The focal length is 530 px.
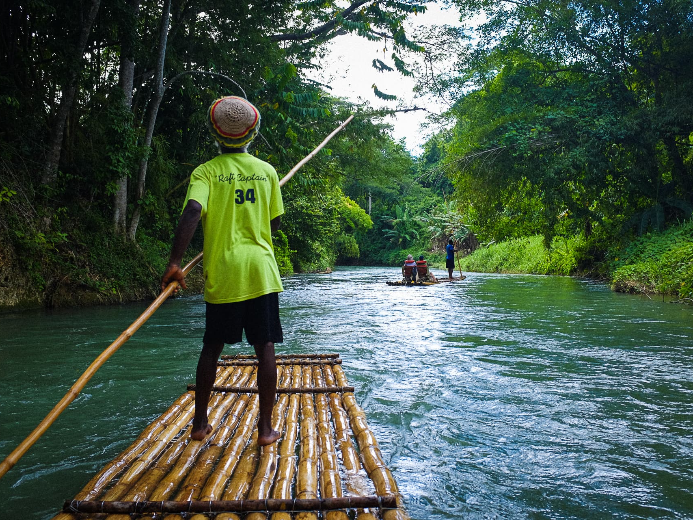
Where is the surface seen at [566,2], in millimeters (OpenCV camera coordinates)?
(5666, -6640, 13593)

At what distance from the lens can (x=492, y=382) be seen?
3.92m

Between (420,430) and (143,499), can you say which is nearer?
(143,499)

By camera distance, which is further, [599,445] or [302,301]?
[302,301]

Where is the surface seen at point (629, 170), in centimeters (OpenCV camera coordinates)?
(758, -240, 1409)

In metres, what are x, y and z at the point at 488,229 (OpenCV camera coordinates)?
(4.78, -1.03, 17.79)

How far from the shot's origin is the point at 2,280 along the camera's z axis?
8192mm

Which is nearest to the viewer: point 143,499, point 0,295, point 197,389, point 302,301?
point 143,499

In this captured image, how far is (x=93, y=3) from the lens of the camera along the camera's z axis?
8540 mm

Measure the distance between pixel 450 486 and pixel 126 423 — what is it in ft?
6.25

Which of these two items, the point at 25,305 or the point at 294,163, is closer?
the point at 25,305

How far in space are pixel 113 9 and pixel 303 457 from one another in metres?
8.99

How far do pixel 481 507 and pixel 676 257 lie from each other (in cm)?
1056

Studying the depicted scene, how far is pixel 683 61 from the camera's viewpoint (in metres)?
12.9

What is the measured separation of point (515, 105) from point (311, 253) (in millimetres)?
9940

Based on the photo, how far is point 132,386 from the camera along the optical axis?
3924 mm

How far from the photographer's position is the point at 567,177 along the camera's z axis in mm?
14265

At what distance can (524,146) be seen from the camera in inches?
537

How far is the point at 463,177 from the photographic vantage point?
15986mm

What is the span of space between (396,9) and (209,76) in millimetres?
4510

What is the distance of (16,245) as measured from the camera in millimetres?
8409

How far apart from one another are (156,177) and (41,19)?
11.4ft

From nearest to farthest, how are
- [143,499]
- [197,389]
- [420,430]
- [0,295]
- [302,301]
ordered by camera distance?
[143,499]
[197,389]
[420,430]
[0,295]
[302,301]
